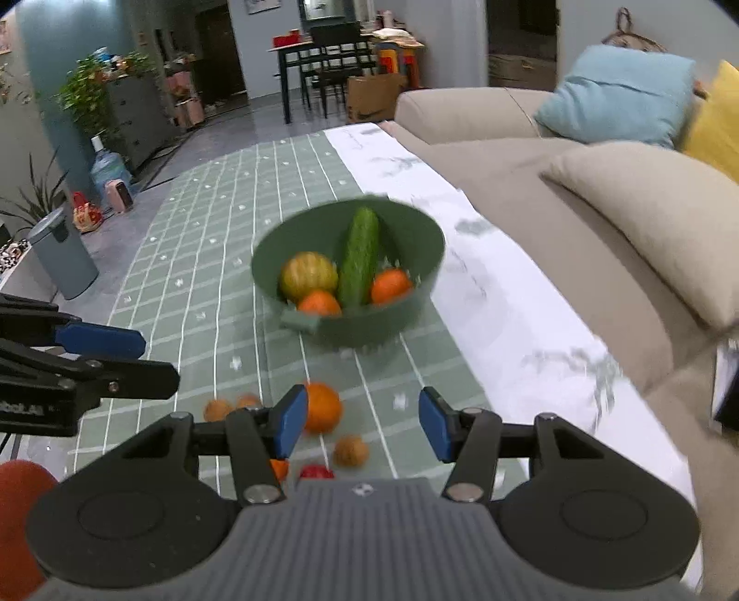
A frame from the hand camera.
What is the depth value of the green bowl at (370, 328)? 28.9 centimeters.
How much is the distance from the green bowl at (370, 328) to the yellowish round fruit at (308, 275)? 9.8 centimeters.
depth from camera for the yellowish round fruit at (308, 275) 34.7 centimeters.
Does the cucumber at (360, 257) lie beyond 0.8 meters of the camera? No.
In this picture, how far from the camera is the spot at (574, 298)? 35.7 centimeters.
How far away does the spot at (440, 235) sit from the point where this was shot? 33.0 centimeters.
